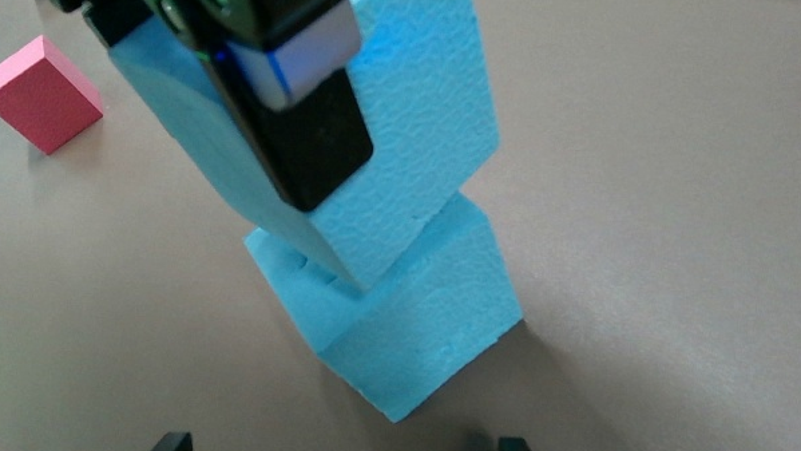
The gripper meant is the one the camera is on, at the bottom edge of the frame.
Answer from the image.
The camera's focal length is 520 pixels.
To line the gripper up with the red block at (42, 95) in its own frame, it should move 24.8 cm to the left and 15.7 cm up.
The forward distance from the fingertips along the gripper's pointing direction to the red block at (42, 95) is 24.9 cm.
